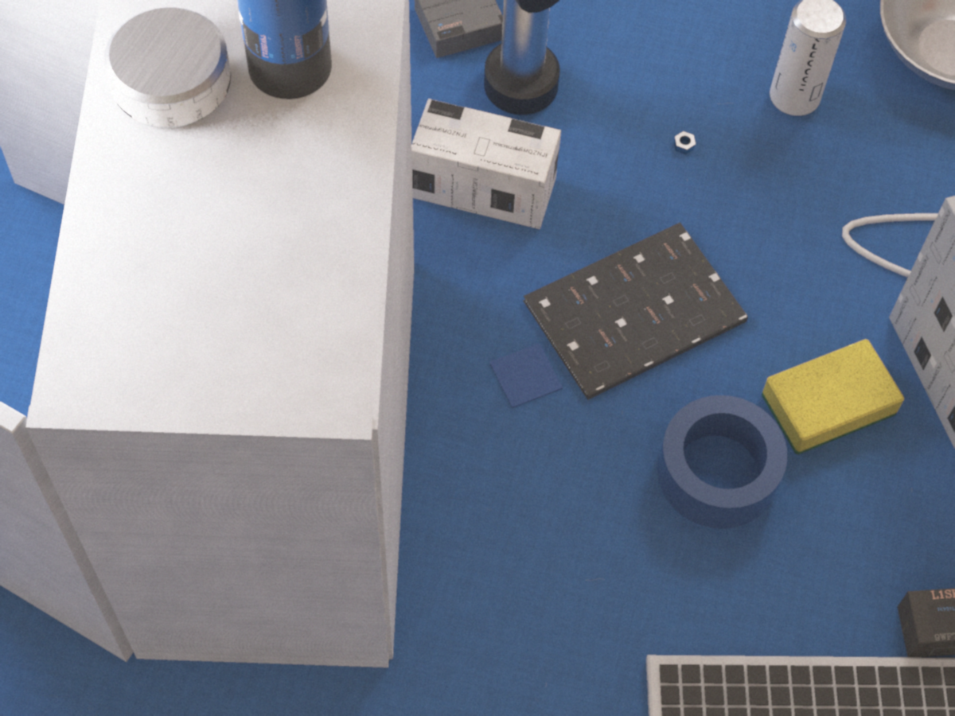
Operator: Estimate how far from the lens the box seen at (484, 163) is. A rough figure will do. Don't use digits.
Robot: One hundred sixty-three centimetres.
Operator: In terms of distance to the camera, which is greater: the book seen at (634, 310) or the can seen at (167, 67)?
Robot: The book.
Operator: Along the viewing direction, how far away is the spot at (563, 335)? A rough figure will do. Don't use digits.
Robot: One hundred sixty-three centimetres.
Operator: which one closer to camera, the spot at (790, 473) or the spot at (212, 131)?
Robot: The spot at (212, 131).
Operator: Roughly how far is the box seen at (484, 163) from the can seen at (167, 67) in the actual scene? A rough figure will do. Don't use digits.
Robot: Fifty-one centimetres.
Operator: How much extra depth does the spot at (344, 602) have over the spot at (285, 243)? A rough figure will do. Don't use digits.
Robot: Nineteen centimetres.
